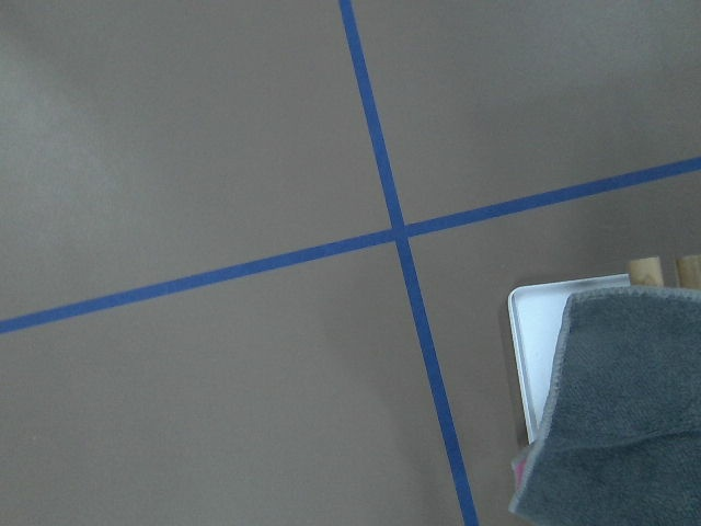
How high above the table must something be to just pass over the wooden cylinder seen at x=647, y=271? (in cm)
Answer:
13.5
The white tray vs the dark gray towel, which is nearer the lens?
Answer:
dark gray towel
